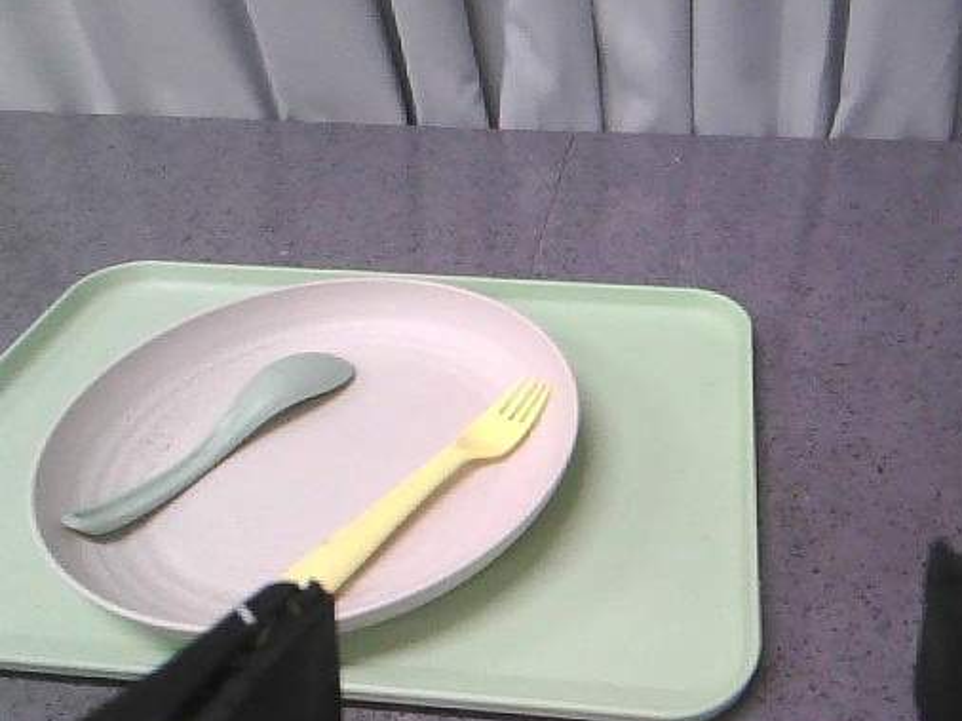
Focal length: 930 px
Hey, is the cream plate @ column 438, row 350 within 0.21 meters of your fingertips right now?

nope

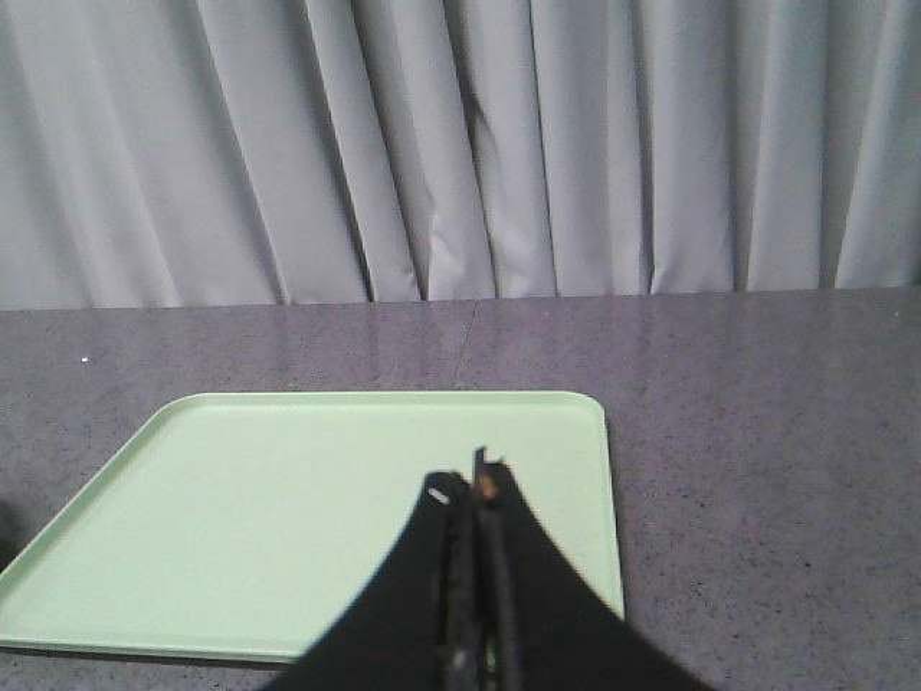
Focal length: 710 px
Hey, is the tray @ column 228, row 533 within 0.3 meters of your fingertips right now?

nope

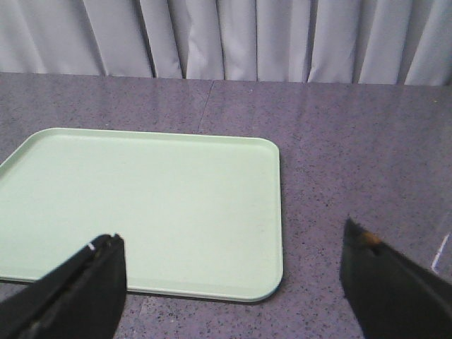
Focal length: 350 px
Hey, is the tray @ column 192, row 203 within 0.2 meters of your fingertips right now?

nope

